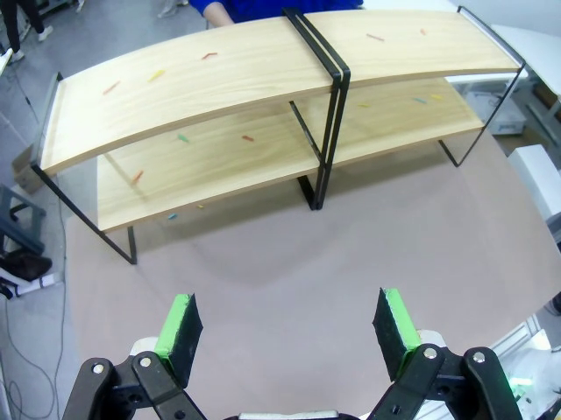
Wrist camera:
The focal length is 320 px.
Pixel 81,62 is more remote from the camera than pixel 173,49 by 1721 mm.
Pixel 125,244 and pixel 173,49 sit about 428 mm from each other.
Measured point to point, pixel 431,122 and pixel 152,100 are 530 mm apart.
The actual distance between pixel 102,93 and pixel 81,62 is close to 2555 mm.
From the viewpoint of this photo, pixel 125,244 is 645 mm away.
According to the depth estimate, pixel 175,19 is 2339 mm from the camera.
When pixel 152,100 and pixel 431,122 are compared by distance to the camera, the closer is pixel 152,100.
